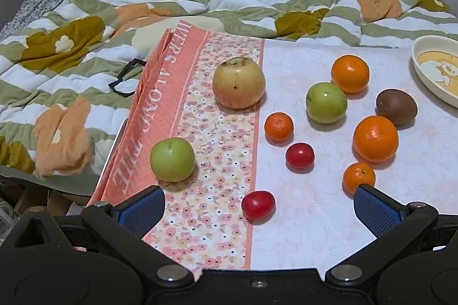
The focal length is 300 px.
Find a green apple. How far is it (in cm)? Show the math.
Position in the image: (326, 101)
Endpoints: (306, 103), (347, 103)
Apparent size = 347 − 306 = 41 px
Real size ≈ 5.3 cm
Distance from the camera = focal length × real size ÷ apparent size = 300 × 5.3 ÷ 41 = 38.8 cm
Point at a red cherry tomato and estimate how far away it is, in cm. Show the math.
Position in the image: (258, 204)
Endpoints: (242, 210), (274, 198)
Apparent size = √((274 − 242)² + (210 − 198)²) = 34 px
Real size ≈ 3.4 cm
Distance from the camera = focal length × real size ÷ apparent size = 300 × 3.4 ÷ 34 = 30.0 cm
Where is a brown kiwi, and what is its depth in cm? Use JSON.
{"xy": [394, 104], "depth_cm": 36.8}
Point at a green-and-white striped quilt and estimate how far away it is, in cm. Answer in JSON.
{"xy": [38, 110], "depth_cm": 67.9}
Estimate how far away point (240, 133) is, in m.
0.38
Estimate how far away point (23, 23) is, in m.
0.88
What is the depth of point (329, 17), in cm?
87.2
